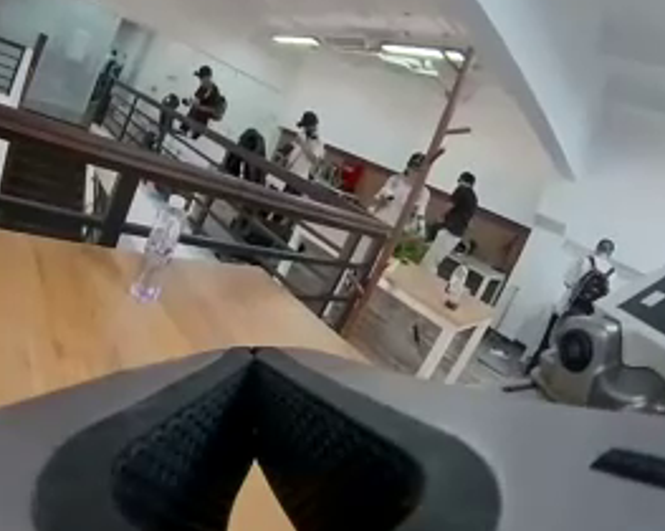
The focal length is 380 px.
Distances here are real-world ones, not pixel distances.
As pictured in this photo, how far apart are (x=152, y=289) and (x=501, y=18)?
6.092ft

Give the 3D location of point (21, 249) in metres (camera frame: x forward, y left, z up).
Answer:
(0.604, 0.598, 0.000)

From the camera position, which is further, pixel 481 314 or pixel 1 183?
pixel 1 183

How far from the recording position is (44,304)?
0.53 meters

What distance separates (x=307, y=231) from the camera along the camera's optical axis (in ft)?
7.19

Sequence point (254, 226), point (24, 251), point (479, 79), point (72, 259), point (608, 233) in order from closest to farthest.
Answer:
point (24, 251) → point (72, 259) → point (254, 226) → point (608, 233) → point (479, 79)

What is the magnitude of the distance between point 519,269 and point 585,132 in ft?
5.26

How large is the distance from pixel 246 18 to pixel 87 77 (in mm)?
2624

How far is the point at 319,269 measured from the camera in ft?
6.42

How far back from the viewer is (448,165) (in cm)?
468.1

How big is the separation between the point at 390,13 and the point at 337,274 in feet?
12.28

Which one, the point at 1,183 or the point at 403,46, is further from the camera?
the point at 403,46

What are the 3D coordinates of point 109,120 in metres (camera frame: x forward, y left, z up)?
(4.502, 3.124, 1.954)

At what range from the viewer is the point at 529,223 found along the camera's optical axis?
4.22 meters

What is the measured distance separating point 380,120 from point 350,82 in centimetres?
82.6

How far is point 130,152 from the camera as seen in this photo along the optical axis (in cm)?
83.6

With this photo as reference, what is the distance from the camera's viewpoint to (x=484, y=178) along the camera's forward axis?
4478 millimetres

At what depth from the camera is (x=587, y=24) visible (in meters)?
2.44

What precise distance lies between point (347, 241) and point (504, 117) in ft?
11.75

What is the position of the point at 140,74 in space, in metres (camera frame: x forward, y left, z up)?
(4.574, 2.762, 2.701)

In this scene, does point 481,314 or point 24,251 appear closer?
point 24,251

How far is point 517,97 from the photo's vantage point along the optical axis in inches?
89.29

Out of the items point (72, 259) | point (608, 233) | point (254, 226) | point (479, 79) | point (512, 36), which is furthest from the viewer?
point (479, 79)
